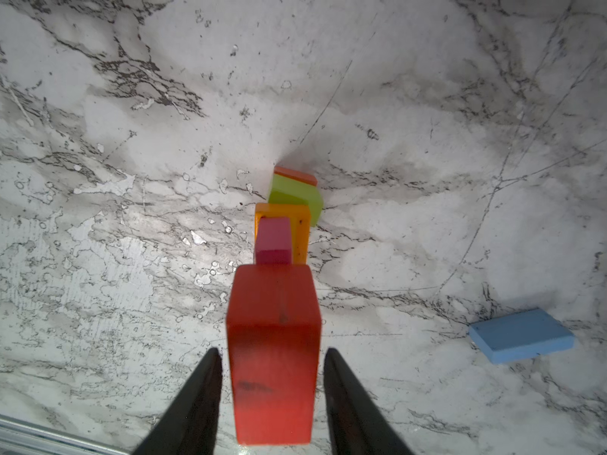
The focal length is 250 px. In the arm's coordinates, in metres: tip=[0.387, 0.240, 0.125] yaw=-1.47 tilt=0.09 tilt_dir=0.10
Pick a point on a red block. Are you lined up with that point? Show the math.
Red block: pixel (273, 346)
Spot straight below the gripper: (271, 364)
Gap right in the image ≈ 0.001 m
Gap up in the image ≈ 0.019 m
Image right, in the arm's axes = (cos(yaw), sin(yaw)) = (cos(-1.47), sin(-1.47)) = (0.101, -0.995)
Image up, in the arm's axes = (-sin(yaw), cos(yaw)) = (0.995, 0.101)
Move = gap right * image right + gap up * image up = 0.001 * (0.101, -0.995) + 0.019 * (0.995, 0.101) = (0.019, 0.001) m
Target = tip + move = (0.387, 0.240) + (0.019, 0.001) = (0.406, 0.241) m
Distance to move = sqrt(0.019^2 + 0.001^2) = 0.019 m
Lined up (within 0.02 m)? 0.019 < 0.02, so yes
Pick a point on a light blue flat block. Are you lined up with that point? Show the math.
Light blue flat block: pixel (521, 334)
Spot straight below the gripper: (271, 364)
Gap right in the image ≈ 0.206 m
Gap up in the image ≈ -0.078 m, after correcting for the viewing angle (in raw pixels, the point is above the landing spot)
Image right, in the arm's axes = (cos(yaw), sin(yaw)) = (cos(-1.47), sin(-1.47)) = (0.101, -0.995)
Image up, in the arm's axes = (-sin(yaw), cos(yaw)) = (0.995, 0.101)
Move = gap right * image right + gap up * image up = 0.206 * (0.101, -0.995) + (-0.078) * (0.995, 0.101) = (-0.057, -0.213) m
Target = tip + move = (0.387, 0.240) + (-0.057, -0.213) = (0.330, 0.027) m
Distance to move = sqrt((-0.057)^2 + (-0.213)^2) = 0.220 m
Lined up (within 0.02 m)? 0.220 >= 0.02, so no
